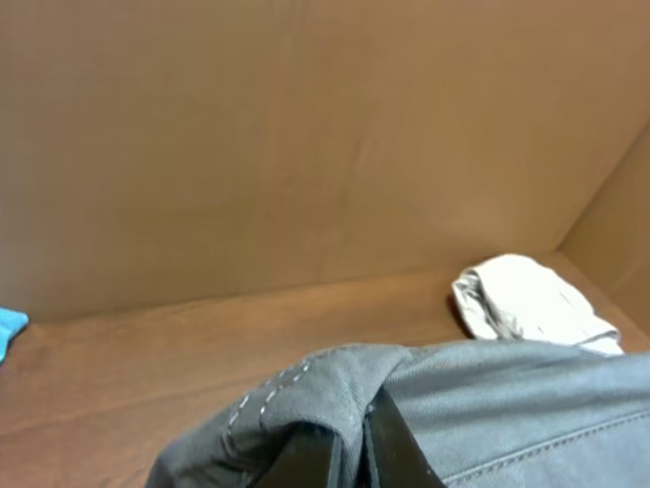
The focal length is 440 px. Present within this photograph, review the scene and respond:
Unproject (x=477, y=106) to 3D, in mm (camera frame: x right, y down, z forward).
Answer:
(231, -208, 652)

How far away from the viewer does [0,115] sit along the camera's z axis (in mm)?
444

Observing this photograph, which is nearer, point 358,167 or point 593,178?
point 358,167

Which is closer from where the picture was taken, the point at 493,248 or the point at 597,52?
the point at 597,52

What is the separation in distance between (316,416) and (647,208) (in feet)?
3.498

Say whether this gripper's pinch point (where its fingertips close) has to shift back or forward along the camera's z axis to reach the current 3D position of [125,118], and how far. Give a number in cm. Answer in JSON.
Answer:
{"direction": "forward", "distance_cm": 39.2}

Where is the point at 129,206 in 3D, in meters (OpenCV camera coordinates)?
(-0.245, -0.047, 0.569)

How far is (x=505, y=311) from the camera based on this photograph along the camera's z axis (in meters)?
0.789

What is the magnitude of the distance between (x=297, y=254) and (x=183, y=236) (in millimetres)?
193

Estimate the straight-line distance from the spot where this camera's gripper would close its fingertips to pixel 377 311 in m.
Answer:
0.730

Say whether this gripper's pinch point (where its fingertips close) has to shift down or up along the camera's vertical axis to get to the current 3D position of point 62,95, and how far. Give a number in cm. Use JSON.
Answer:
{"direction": "up", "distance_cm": 18.1}

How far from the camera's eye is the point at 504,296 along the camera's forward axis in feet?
2.667

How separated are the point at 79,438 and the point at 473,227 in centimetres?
73.8

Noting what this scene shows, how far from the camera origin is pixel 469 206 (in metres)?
0.827

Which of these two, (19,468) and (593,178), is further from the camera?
(593,178)

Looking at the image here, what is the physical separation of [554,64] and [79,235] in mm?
714

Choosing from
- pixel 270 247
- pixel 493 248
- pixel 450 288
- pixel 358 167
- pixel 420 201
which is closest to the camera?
pixel 358 167

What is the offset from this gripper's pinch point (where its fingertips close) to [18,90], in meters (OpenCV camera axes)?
(-0.295, -0.180, 0.339)

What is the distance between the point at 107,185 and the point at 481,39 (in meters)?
0.508

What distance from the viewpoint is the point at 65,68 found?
17.07 inches

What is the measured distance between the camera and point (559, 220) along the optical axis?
39.08 inches

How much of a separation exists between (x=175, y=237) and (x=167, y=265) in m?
0.055

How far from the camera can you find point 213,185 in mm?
589

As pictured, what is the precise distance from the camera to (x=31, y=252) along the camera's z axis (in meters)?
0.568

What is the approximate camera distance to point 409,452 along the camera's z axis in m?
0.062

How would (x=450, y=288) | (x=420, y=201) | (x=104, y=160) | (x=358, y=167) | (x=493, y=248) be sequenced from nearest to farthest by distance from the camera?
(x=104, y=160) < (x=358, y=167) < (x=420, y=201) < (x=450, y=288) < (x=493, y=248)

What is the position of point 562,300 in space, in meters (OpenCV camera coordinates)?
(0.469, 0.111, 0.835)
